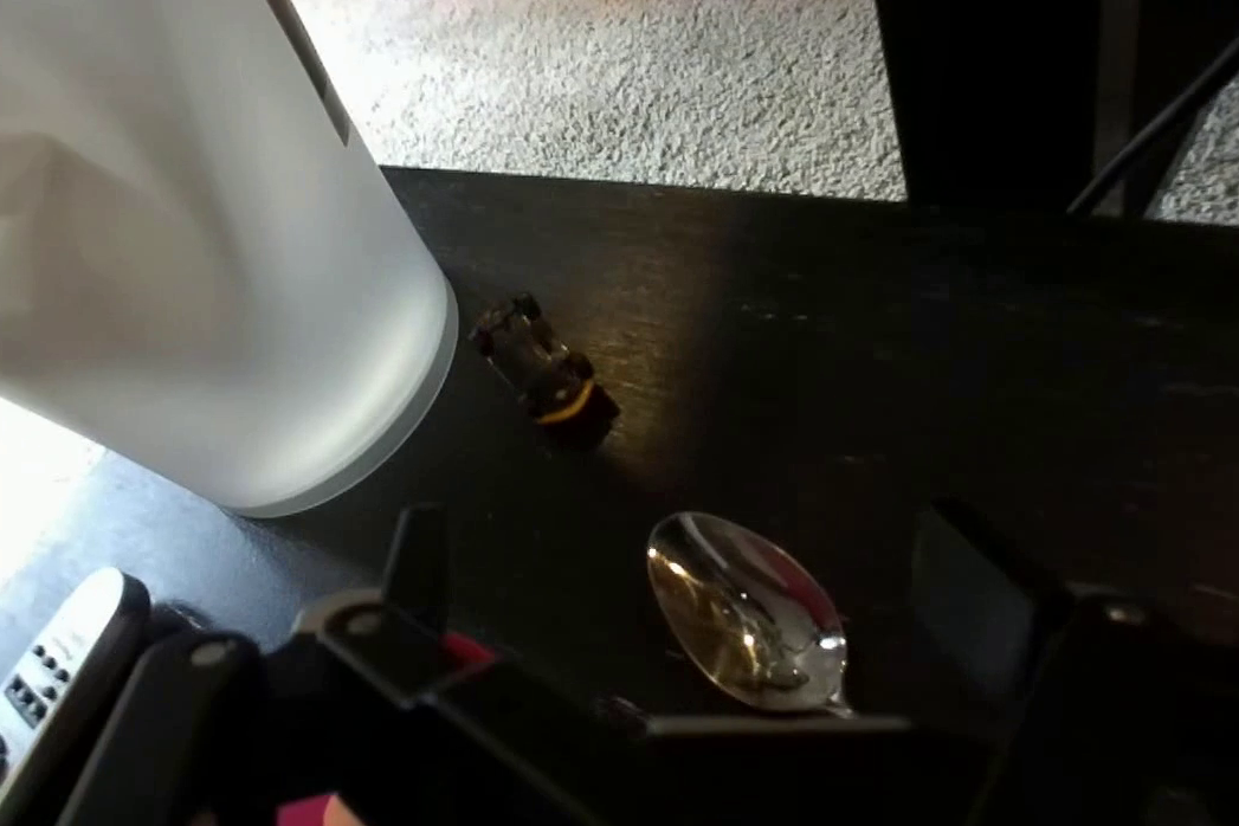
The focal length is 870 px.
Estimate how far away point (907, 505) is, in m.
0.27
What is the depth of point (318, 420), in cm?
35.4
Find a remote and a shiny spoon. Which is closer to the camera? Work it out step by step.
Remote: at (15, 721), depth ≈ 35.8 cm
Shiny spoon: at (743, 617), depth ≈ 25.4 cm
Compare the depths: 25.4 < 35.8
Closer to the camera: shiny spoon
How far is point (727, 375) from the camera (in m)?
0.32
